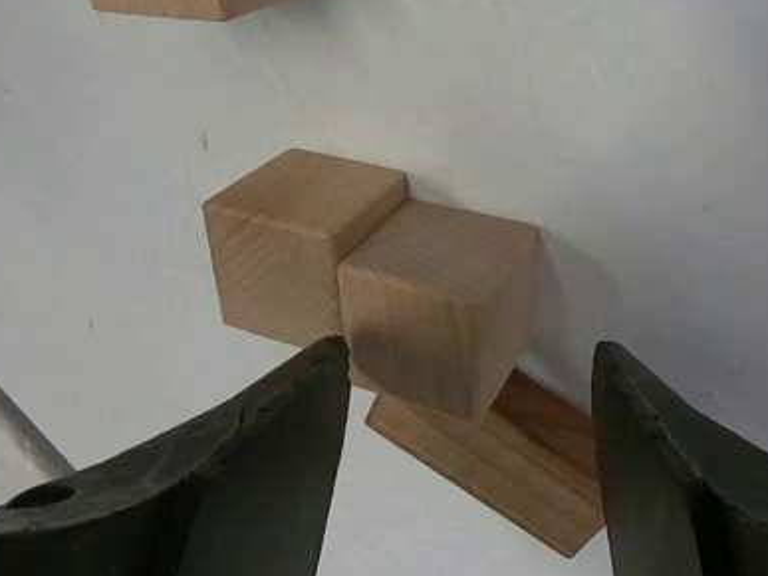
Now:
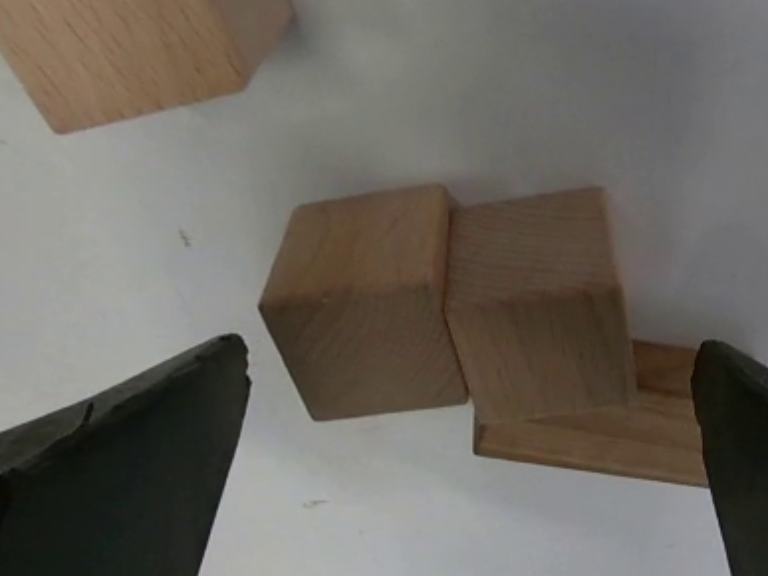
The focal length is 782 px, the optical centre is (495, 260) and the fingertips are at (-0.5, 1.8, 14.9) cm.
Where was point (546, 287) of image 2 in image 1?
[423, 282]
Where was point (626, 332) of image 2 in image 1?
[498, 357]
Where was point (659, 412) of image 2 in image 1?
[523, 452]
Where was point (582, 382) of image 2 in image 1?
[435, 381]
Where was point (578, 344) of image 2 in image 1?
[435, 343]
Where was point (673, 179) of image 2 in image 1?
[598, 244]
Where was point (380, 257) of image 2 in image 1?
[312, 204]
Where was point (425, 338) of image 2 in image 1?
[318, 285]
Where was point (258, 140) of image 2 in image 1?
[279, 83]
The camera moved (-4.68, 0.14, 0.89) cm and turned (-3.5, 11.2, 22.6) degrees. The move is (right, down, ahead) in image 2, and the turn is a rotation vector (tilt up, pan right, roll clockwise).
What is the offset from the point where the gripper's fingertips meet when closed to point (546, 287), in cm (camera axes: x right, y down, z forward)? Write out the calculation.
In image 1: (423, 282)
Lens distortion: small
With the camera's turn undone = (423, 282) rotated by (3.5, -11.2, -22.6) degrees = (273, 293)
Disparity in x = 273 - 546 = -273 px
Pixels from centre = 273 - 495 = -222 px
Depth = (focal length · move right - pixels from centre · move ahead) / disparity = (782 · (-4.68) - (-222) · 0.89) / (-273) = (-3659.76 - (-197.58)) / (-273) = -3462.18 / (-273) = 12.7 cm
Right of the camera = (x - centre x) · depth / focal length = (546 - 495) · 12.7 / 782 = 0.8 cm
Down from the camera = (y - centre y) · depth / focal length = (287 - 260) · 12.7 / 782 = 0.4 cm
From the fingertips = (right, down, depth) - fingertips = (0.8, 0.4, 12.7) - (-0.5, 1.8, 14.9) = (1.3, -1.4, -2.2) cm
Is that point where the fingertips would close? no
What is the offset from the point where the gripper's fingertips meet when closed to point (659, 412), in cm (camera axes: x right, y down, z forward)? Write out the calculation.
In image 1: (523, 452)
Lens distortion: small
With the camera's turn undone = (523, 452) rotated by (3.5, -11.2, -22.6) degrees = (436, 408)
Disparity in x = 436 - 659 = -223 px
Pixels from centre = 436 - 495 = -59 px
Depth = (focal length · move right - pixels from centre · move ahead) / disparity = (782 · (-4.68) - (-59) · 0.89) / (-223) = (-3659.76 - (-52.51)) / (-223) = -3607.25 / (-223) = 16.2 cm
Right of the camera = (x - centre x) · depth / focal length = (659 - 495) · 16.2 / 782 = 3.4 cm
Down from the camera = (y - centre y) · depth / focal length = (412 - 260) · 16.2 / 782 = 3.1 cm
From the fingertips = (right, down, depth) - fingertips = (3.4, 3.1, 16.2) - (-0.5, 1.8, 14.9) = (3.9, 1.3, 1.3) cm
Is that point where the fingertips would close? no
